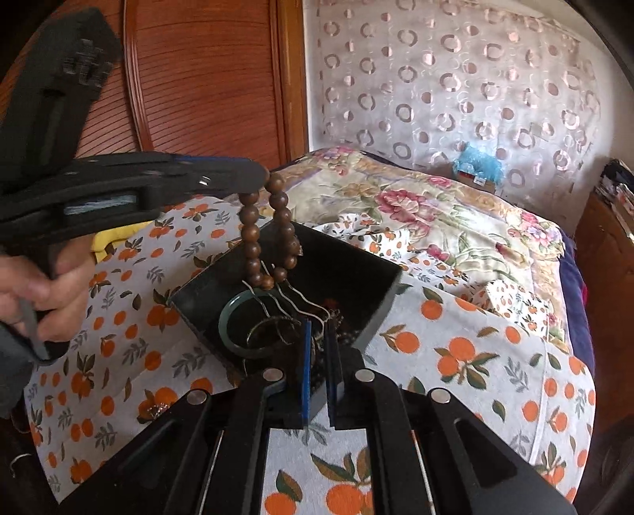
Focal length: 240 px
Operator: Let me check the distance from pixel (458,245) to pixel (490,185).
a. 489 millimeters
b. 1014 millimeters
c. 704 millimeters
Robot: b
Operator: I'd like the distance from the camera to pixel (425,342).
a. 364 millimeters
b. 186 millimeters
Robot: b
Operator: So how far is pixel (425,342) from pixel (159,296)?
a. 496 millimeters
b. 278 millimeters
Robot: b
Operator: I'm wondering how far pixel (323,178) is from pixel (231,120).
a. 185 millimeters
b. 817 millimeters
c. 498 millimeters
d. 303 millimeters
Robot: c
Operator: Assess if pixel (231,120) is at a larger distance from the camera than pixel (490,185).
a. Yes
b. No
Robot: b
Operator: what depth is pixel (458,245) at
a. 1028 millimeters
b. 717 millimeters
Robot: b
